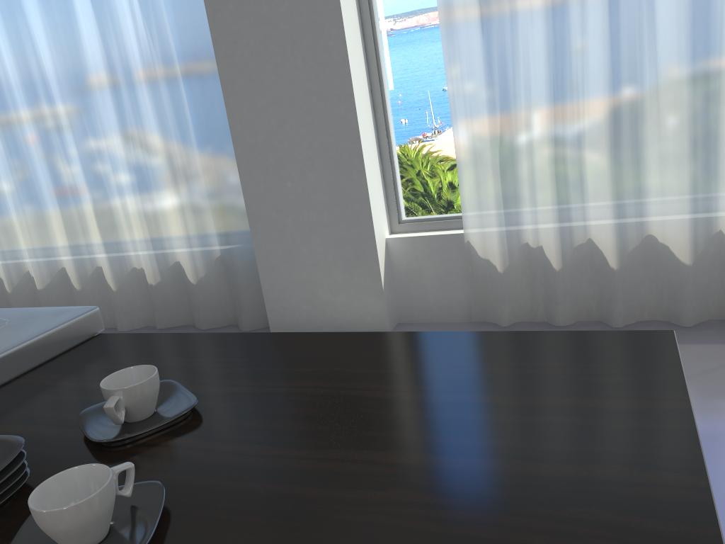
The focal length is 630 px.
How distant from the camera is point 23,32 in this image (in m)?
3.82

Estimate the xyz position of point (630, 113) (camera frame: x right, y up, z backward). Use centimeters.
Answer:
(119, 70, -278)

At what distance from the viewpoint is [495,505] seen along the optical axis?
0.60m

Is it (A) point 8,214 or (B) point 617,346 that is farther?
(A) point 8,214

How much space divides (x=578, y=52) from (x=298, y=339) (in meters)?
2.28

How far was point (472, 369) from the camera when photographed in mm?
889

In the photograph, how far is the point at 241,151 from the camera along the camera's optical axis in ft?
11.3

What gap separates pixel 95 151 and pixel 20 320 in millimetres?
2871

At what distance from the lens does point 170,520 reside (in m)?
0.65

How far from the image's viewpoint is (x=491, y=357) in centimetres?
92

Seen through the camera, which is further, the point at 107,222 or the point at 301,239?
the point at 107,222

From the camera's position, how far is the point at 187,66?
3.45 m

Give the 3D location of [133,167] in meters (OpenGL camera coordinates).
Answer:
(-1.38, 0.63, -3.79)

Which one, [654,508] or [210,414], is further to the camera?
[210,414]

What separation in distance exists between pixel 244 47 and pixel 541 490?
3.07 m

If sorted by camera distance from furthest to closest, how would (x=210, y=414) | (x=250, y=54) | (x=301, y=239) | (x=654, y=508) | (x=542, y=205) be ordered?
(x=301, y=239) → (x=250, y=54) → (x=542, y=205) → (x=210, y=414) → (x=654, y=508)

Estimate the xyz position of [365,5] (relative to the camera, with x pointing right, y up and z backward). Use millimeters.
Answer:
(16, 1364, -3212)

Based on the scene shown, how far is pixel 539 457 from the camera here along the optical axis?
2.17 feet

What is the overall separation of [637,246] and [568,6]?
1.13m

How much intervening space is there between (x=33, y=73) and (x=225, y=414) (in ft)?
12.5

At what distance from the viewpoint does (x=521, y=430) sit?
28.2 inches

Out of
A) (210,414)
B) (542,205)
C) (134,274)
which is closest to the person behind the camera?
(210,414)

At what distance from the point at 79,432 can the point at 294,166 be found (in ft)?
8.49
